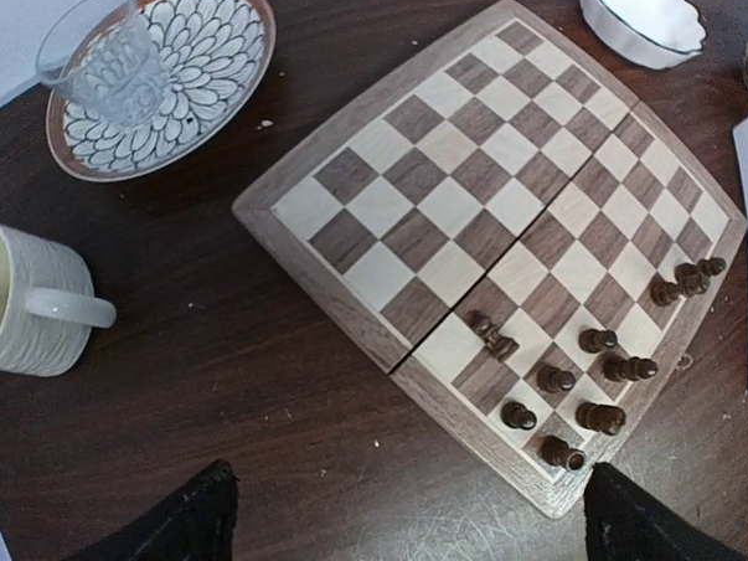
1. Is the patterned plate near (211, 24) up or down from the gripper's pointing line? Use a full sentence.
In gripper coordinates, pointing straight at the patterned plate near (211, 24) requires the gripper to move up.
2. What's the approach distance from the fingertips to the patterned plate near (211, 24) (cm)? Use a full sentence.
Along the tool axis, the patterned plate near (211, 24) sits beyond the tool tip by 28.8 centimetres.
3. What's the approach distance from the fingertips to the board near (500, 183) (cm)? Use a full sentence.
Along the tool axis, the board near (500, 183) sits beyond the tool tip by 19.8 centimetres.
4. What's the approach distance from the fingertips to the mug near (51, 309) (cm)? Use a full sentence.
Along the tool axis, the mug near (51, 309) sits beyond the tool tip by 9.0 centimetres.
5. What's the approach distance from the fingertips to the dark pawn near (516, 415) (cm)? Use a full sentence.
Along the tool axis, the dark pawn near (516, 415) sits beyond the tool tip by 10.1 centimetres.
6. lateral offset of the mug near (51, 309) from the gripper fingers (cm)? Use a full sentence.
Seen from the wrist camera, the mug near (51, 309) is offset from the fingertips by 20.7 centimetres left.
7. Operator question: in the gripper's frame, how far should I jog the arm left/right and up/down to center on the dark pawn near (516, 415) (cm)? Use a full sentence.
Aligning the claw with the dark pawn near (516, 415) in the end effector's frame takes 5.6 centimetres right and 7.0 centimetres down.
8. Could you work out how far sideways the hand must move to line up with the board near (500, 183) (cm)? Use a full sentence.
The left/right displacement of the board near (500, 183) relative to the tool tip is 5.6 centimetres right.
